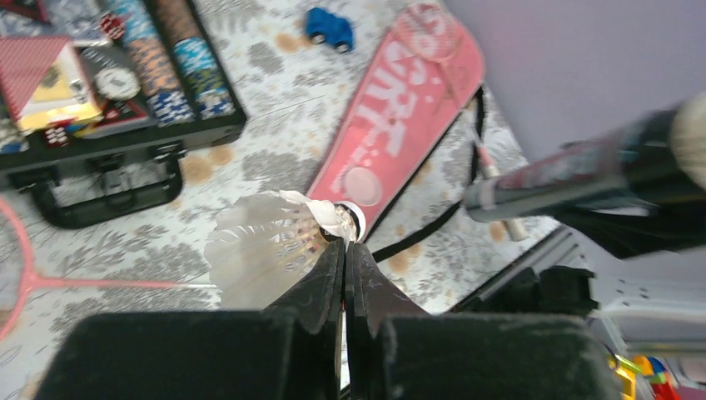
- am i right that pixel x=261, y=278 is further from camera than pixel x=378, y=99
True or false?
- False.
- How far is pixel x=525, y=250 to pixel x=261, y=278?
- 28.0 inches.
- How much depth separates pixel x=67, y=207 from pixel x=380, y=34?
- 15.0 inches.
- how far away is pixel x=525, y=250 from the camera in this shot
- 29.4 inches.
